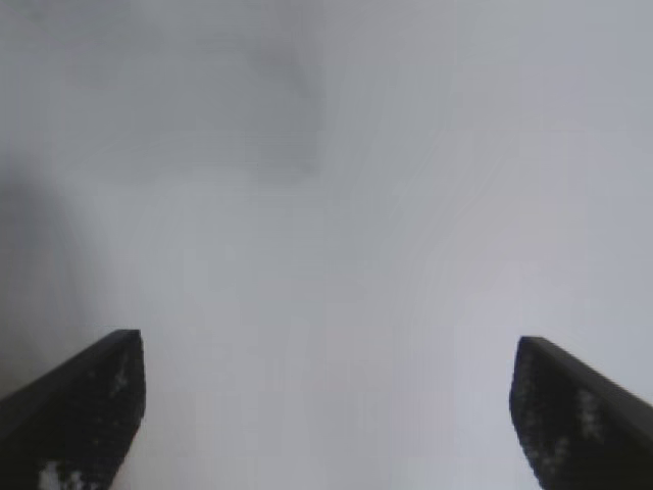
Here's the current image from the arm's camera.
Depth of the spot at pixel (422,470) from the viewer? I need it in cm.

about 26.6 centimeters

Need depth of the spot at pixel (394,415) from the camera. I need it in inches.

about 10.3 inches

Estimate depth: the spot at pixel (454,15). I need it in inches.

about 9.0 inches

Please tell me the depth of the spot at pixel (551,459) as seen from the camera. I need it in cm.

about 10.4 centimeters

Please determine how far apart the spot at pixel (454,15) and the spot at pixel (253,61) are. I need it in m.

about 0.090 meters

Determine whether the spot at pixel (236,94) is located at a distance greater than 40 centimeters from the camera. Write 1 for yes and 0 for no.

0

